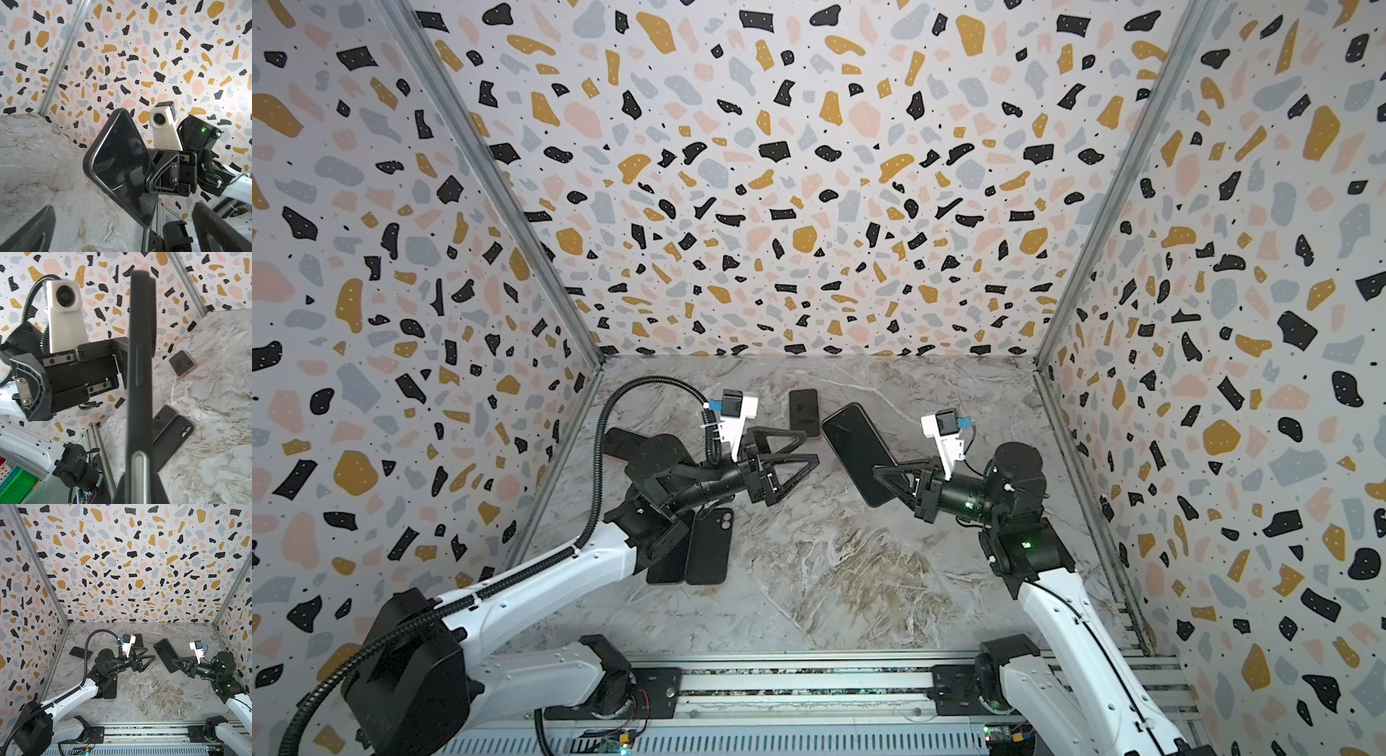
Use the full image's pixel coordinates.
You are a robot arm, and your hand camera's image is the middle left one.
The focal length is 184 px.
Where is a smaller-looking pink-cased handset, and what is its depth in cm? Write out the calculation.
Pixel: (182, 363)
Edges: (173, 369), (190, 357)
Size in the image = sqrt((190 - 173)**2 + (369 - 357)**2) = 21 px
Real size ~ 7.7 cm
Depth = focal length * real size / size in the image = 184 * 7.7 / 21 = 67.5 cm
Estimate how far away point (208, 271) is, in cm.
72.8
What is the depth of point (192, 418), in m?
0.500
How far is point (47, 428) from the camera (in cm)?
79.5
